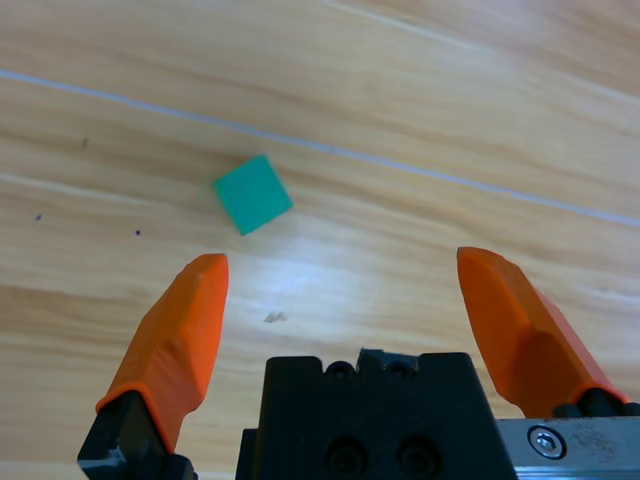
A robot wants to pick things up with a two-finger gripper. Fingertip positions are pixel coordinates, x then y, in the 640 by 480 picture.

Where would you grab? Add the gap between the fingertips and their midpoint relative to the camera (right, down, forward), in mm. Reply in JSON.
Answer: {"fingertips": [[215, 215], [290, 171]], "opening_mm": 63, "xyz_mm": [-48, -36, 285]}

